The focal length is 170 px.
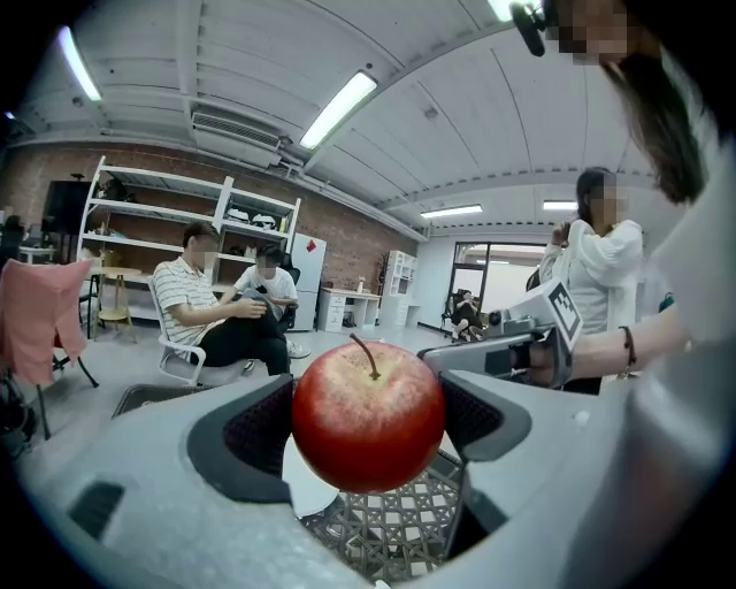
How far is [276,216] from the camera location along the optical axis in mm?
2465

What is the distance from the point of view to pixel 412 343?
312.9 cm

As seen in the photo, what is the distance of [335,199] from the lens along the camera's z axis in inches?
118.75

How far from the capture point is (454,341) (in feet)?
11.580

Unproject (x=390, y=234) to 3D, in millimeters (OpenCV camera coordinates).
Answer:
(572, -1491, 4358)

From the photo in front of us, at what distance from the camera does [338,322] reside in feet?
10.179

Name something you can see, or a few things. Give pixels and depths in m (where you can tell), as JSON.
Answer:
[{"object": "white plate", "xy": [301, 496]}, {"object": "red apple", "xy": [368, 418], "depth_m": 0.077}]

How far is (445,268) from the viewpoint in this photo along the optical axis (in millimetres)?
4575

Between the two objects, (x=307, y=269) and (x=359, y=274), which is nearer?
(x=307, y=269)

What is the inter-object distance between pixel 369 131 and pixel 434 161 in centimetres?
100.3

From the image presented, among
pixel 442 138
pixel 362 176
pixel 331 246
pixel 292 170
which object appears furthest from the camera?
pixel 331 246

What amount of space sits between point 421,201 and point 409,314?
292.0cm

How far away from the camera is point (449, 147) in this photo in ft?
5.682

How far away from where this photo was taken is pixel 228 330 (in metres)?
0.738

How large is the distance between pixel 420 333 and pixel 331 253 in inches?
108.11

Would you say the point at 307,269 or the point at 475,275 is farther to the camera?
the point at 475,275

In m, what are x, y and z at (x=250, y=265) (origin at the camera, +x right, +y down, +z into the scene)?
(-1.813, -0.402, 2.346)

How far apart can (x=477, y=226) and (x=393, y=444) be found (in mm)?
4919
